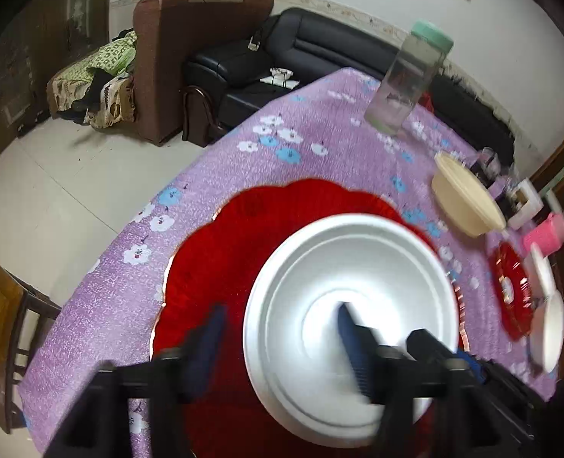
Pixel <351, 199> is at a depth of 17 cm.
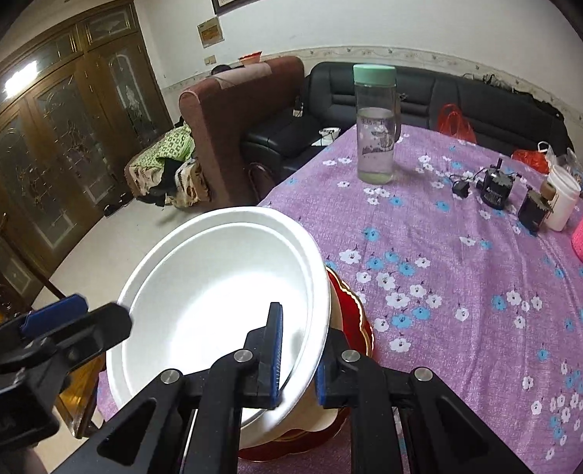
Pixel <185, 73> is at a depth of 212 cm.
